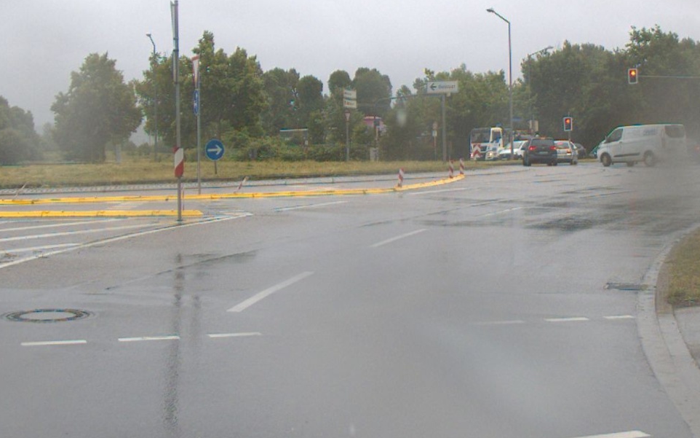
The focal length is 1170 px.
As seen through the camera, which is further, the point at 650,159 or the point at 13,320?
the point at 650,159

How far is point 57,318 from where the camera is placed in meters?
9.90

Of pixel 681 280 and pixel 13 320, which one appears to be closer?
pixel 13 320

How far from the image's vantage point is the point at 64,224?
1999 cm

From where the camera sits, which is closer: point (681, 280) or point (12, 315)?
point (12, 315)

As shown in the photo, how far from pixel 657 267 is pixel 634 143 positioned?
46066mm

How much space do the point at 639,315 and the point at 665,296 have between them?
0.88 meters

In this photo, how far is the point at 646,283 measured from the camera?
1230 cm

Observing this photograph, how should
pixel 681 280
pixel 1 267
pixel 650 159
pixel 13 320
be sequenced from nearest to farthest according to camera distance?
pixel 13 320
pixel 681 280
pixel 1 267
pixel 650 159

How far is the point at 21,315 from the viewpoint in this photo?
9993mm

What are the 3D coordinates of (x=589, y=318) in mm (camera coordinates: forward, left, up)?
(10179, -2077, -813)

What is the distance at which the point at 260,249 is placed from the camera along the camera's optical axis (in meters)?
20.9

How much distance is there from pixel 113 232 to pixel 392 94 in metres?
28.0

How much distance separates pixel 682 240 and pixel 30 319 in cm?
873

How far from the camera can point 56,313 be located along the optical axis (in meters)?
10.1

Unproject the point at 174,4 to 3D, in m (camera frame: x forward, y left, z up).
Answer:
(20.66, 3.11, 3.61)

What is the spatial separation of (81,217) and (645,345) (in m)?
14.8

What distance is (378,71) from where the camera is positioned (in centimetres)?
4549

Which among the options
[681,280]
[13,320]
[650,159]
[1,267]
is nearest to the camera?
[13,320]

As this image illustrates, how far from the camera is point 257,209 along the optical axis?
23110 mm

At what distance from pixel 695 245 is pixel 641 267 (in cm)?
119

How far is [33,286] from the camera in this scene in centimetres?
1210

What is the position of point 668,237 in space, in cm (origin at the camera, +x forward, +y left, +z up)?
(1708, -464, -26)
